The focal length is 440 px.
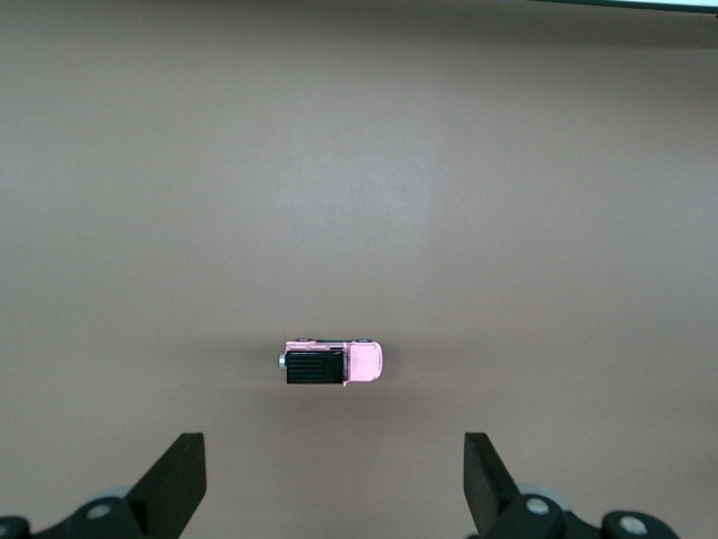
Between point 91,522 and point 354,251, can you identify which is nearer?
point 91,522

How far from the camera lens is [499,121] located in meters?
0.584

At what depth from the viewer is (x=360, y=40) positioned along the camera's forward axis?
0.575 metres

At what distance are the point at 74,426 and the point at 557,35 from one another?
830 millimetres

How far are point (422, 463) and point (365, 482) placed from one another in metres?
0.082

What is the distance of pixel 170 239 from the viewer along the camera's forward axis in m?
0.580

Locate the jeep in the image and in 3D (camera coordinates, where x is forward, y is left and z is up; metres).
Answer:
[332,361], at (0.544, 0.032, -0.114)

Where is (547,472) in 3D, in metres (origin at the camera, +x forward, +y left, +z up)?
(0.604, -0.263, -0.284)

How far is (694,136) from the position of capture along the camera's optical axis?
1.939 ft

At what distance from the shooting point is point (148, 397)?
58.7cm

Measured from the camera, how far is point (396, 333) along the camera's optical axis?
1.944 feet

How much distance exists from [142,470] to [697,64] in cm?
92.8

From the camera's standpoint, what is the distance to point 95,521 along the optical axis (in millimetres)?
100

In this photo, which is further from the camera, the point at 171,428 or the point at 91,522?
the point at 171,428

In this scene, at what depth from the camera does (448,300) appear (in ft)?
1.943

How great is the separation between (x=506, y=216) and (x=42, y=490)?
2.380 ft

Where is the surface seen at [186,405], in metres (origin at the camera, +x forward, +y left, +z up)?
(0.589, 0.232, -0.183)

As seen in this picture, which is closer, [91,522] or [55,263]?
[91,522]
